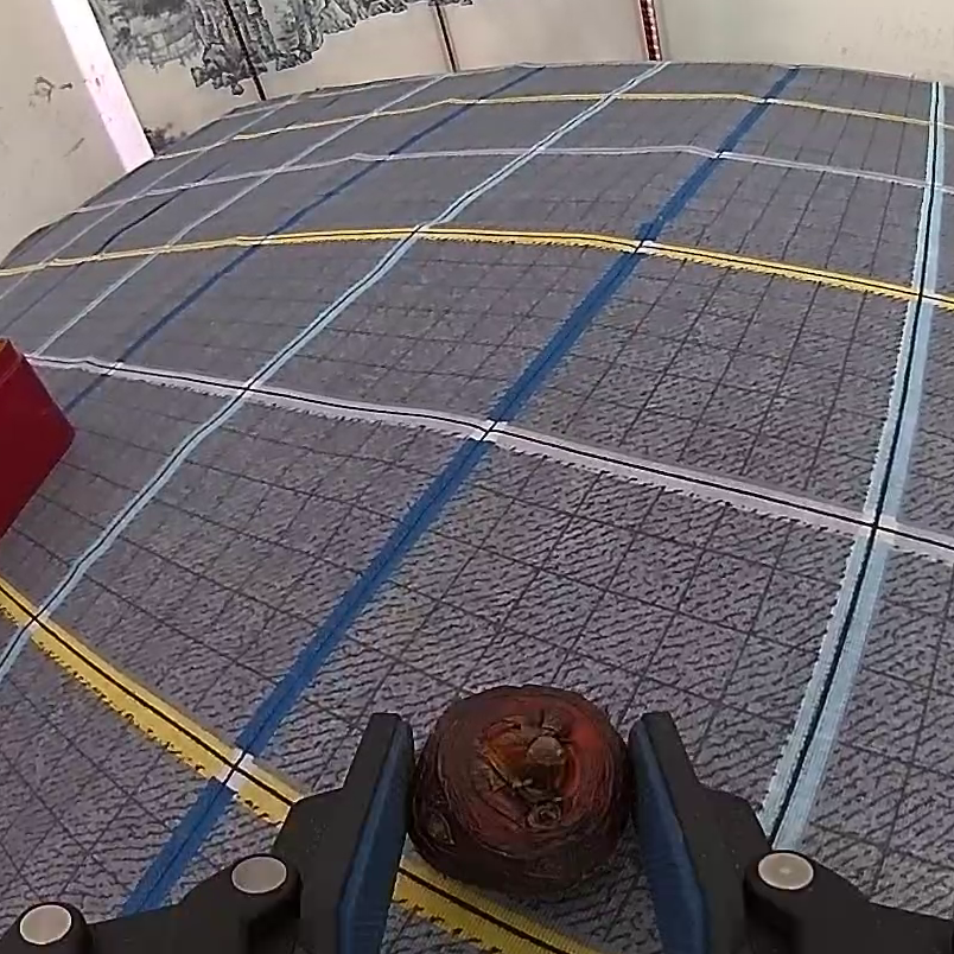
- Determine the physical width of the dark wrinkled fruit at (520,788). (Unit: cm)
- 3.4 cm
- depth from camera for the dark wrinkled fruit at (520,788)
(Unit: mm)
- 106 mm
